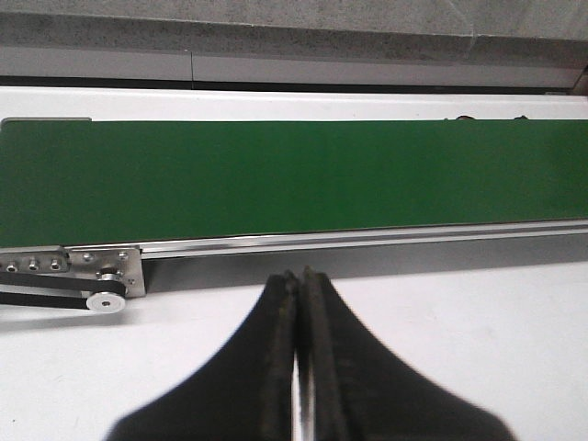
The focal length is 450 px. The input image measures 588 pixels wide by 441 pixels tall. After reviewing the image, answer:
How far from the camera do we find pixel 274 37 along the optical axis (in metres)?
0.56

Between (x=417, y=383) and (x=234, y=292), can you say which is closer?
(x=417, y=383)

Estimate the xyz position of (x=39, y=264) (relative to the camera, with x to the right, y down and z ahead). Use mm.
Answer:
(-185, 46, 330)

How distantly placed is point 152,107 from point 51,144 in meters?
0.18

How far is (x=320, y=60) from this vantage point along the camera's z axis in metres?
0.60

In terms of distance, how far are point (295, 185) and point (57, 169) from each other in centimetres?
20.3

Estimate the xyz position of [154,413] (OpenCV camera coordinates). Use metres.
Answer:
(-0.019, 0.029, 0.061)

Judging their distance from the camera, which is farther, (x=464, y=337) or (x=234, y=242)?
(x=464, y=337)

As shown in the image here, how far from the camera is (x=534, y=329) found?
408 millimetres

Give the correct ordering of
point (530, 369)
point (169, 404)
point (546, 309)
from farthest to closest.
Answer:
point (546, 309) → point (530, 369) → point (169, 404)

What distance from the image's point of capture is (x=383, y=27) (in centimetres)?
58.7

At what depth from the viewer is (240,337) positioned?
0.09 meters

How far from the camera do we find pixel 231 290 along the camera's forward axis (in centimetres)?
40.3

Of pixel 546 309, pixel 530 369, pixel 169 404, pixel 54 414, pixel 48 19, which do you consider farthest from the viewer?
pixel 48 19

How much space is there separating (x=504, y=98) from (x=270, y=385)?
0.71m

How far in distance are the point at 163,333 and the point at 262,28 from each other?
37.3 cm

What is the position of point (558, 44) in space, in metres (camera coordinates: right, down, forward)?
(0.366, -0.216, 0.631)

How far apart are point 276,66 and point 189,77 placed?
0.12 meters

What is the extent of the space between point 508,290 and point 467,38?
1.137 feet

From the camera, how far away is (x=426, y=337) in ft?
1.28

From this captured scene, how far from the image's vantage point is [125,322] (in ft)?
1.21

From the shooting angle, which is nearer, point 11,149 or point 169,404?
point 169,404

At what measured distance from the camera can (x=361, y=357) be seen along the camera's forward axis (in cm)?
7.7
